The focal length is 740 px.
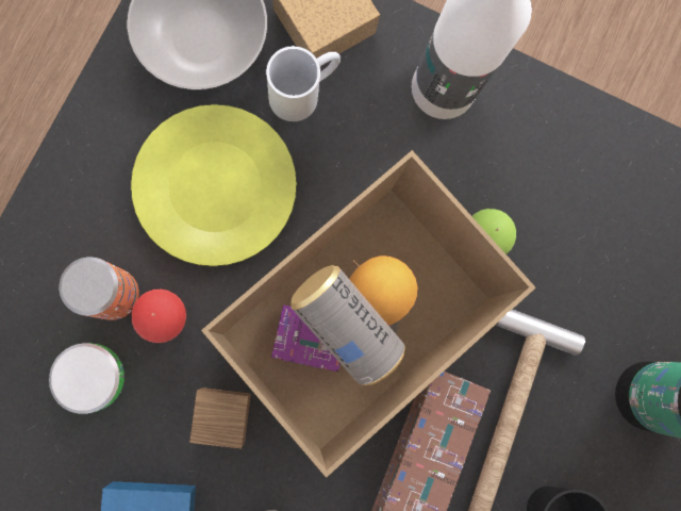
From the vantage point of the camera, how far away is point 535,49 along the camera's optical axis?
193.3cm

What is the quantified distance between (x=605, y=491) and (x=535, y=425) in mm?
119

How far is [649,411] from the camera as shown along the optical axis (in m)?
0.877

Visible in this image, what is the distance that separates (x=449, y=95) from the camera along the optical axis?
911 mm

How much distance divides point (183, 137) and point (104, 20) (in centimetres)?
108.4

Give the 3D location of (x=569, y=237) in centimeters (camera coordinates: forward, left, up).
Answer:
(98.9, -30.3, 2.3)

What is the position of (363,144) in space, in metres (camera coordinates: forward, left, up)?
(0.987, -0.030, 0.148)

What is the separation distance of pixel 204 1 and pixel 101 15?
101.1 cm

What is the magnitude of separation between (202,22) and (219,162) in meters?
0.194

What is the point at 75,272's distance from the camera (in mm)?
819

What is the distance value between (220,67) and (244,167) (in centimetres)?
13.9

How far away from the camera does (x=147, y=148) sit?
94.9cm

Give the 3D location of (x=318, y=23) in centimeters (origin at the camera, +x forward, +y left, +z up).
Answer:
(94.5, 2.8, 29.6)

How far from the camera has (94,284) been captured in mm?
819

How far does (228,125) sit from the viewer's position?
3.167 feet

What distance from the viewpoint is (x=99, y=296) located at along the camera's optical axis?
0.818 m

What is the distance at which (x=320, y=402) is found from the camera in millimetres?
936
